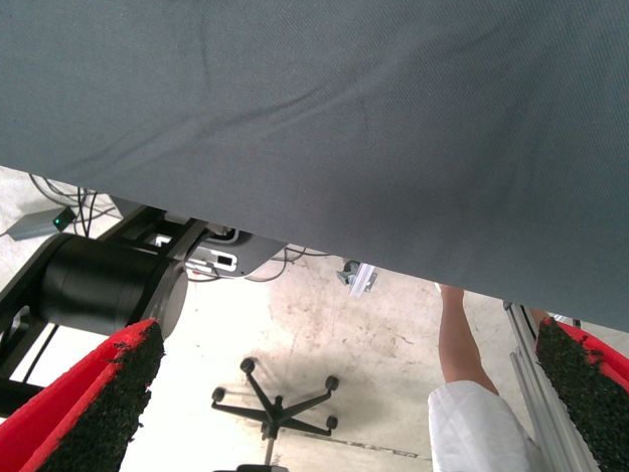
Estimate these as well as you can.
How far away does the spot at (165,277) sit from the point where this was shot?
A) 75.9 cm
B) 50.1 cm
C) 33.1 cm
B
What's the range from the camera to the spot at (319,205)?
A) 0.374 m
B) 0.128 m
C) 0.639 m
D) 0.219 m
D
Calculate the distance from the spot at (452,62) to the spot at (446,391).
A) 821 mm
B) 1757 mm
A
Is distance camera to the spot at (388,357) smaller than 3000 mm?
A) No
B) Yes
B
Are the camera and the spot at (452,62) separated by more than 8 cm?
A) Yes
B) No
A
